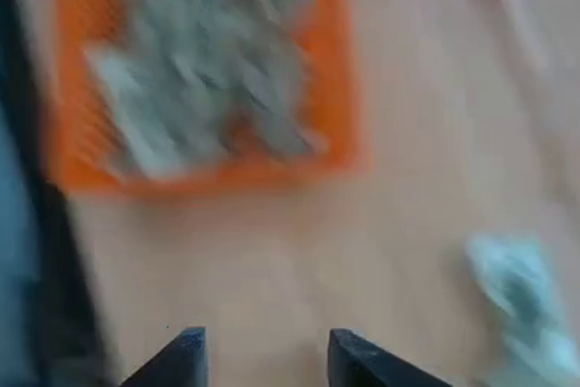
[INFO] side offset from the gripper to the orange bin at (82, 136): Left by 0.076 m.
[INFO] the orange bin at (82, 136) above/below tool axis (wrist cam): Up by 0.028 m.
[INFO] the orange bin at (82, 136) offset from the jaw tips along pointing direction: 0.138 m.
